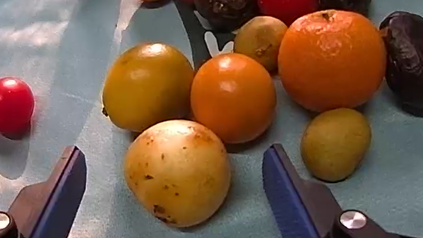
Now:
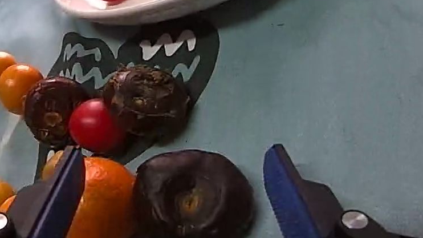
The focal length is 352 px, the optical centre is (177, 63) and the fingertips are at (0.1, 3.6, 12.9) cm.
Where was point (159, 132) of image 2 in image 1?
[361, 7]
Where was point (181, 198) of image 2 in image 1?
out of view
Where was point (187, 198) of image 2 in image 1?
out of view
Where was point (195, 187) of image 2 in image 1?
out of view
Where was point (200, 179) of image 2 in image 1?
out of view
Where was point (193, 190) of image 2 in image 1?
out of view
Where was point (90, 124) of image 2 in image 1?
out of view
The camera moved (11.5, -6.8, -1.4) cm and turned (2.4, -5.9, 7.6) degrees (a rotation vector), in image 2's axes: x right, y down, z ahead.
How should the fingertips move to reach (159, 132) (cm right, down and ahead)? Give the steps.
In image 1: (361, 7)
Lens distortion: too large to triangulate
Estimated depth ≈ 16.8 cm
Right of the camera = (x - centre x) × depth / focal length = (159 - 177) × 16.8 / 352 = -0.9 cm
Down from the camera = (y - centre y) × depth / focal length = (132 - 63) × 16.8 / 352 = 3.3 cm
Offset = (right, down, depth) - fingertips = (-0.9, 3.3, 16.8) - (0.1, 3.6, 12.9) = (-1.0, -0.3, 3.9) cm
Between the fingers? no
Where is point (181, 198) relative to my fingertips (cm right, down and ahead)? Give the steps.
In image 1: out of view, so can't triangulate
Estimated depth ≈ 12.5 cm
Right of the camera ≈ 0.1 cm
Down from the camera ≈ 5.1 cm
Offset = (right, down, depth) - fingertips = (0.1, 5.1, 12.5) - (0.1, 3.6, 12.9) = (0.0, 1.5, -0.4) cm
Between the fingers? maybe
